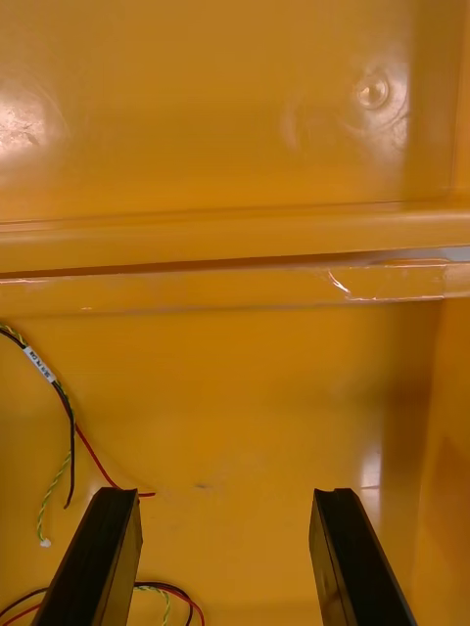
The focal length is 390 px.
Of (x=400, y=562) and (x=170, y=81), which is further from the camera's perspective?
(x=400, y=562)

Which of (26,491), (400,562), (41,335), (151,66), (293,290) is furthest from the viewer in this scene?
(400,562)

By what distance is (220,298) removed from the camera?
5.98 inches

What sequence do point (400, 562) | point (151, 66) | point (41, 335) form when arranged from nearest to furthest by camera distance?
point (151, 66) < point (41, 335) < point (400, 562)

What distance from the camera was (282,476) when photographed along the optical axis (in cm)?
24.6

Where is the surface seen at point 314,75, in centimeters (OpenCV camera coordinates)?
(4.4, -11.9, 19.2)

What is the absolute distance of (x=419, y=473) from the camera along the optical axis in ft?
0.82

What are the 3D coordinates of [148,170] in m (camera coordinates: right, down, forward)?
(-0.040, -0.073, 0.199)

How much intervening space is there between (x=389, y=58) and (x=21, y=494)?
0.33 metres

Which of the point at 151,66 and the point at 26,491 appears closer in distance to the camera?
the point at 151,66

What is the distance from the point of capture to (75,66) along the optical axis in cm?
18.6

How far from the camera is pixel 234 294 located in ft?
0.50

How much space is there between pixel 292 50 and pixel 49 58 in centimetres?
11.8

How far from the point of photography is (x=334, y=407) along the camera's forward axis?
9.33 inches

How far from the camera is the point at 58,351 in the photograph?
8.66 inches

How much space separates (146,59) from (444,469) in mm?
283

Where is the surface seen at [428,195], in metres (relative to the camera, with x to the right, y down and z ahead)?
(0.110, -0.064, 0.209)

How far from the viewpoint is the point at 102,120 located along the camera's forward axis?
0.630 ft

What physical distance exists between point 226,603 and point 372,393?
0.595 ft

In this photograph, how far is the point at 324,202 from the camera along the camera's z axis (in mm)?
206

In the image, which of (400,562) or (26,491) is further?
(400,562)

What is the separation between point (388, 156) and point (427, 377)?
132 mm

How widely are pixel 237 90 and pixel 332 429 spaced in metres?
0.20
